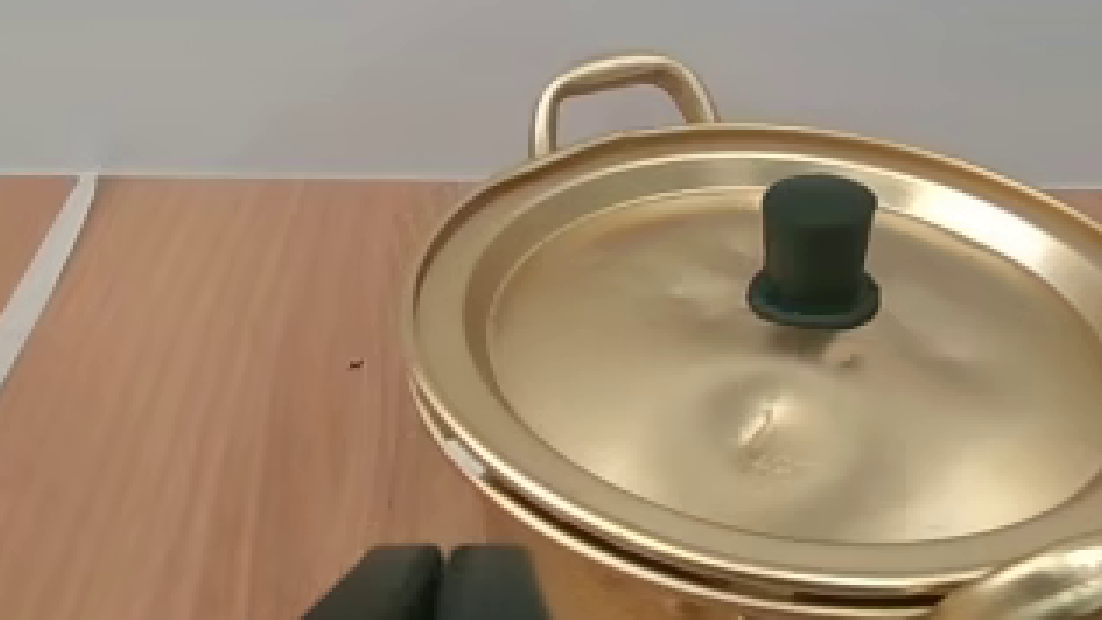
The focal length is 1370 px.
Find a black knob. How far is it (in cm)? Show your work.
Location: (816, 285)
Endpoints: (813, 176), (813, 327)
Apparent span = 327 - 176 = 151 px
Actual span ≈ 3.1 cm
Depth = focal length · actual span / apparent span = 1370 · 3.1 / 151 = 28.1 cm
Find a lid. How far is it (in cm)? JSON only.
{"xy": [785, 359], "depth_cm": 27.3}
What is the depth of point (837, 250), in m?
0.275
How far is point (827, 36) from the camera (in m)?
0.475
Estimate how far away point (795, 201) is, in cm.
27.8
